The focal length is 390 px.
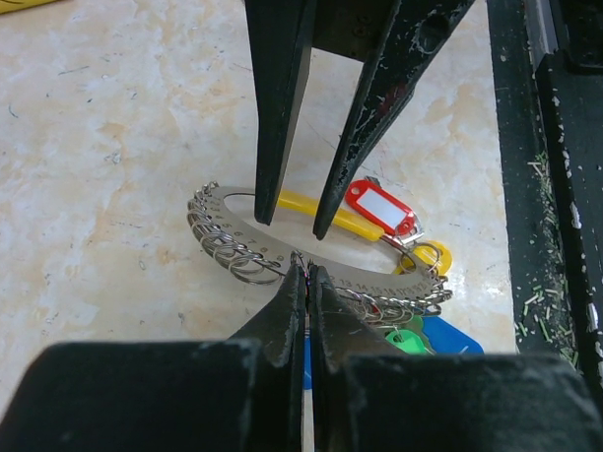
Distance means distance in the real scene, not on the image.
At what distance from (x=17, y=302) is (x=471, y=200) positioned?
0.935 ft

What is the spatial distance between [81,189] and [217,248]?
0.486 ft

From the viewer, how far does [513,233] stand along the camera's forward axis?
0.251 m

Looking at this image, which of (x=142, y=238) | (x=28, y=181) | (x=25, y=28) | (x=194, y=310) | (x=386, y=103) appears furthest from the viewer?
(x=25, y=28)

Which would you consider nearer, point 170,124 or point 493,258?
point 493,258

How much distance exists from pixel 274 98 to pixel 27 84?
0.950 feet

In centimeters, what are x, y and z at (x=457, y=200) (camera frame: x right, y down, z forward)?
(10.1, -1.6, 24.6)

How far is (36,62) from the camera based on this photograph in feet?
1.035

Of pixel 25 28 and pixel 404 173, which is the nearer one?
pixel 404 173

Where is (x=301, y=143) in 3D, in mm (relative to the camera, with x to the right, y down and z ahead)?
(0, -58, 270)

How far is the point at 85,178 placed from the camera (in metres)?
0.264

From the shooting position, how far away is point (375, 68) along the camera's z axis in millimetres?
107

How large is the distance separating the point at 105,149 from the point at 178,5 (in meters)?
0.159

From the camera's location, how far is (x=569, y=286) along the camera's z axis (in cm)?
23.1

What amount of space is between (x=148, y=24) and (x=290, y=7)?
0.286 metres

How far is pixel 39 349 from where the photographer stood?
215 mm

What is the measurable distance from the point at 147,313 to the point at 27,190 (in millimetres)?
129

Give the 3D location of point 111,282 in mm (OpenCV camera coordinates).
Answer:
(-114, 34, 231)

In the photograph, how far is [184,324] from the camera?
0.218 meters

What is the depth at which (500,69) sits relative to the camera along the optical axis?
315mm

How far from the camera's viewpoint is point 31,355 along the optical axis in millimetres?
214

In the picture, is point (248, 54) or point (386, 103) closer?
point (386, 103)

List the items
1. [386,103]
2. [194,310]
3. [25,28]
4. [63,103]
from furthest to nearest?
[25,28]
[63,103]
[194,310]
[386,103]
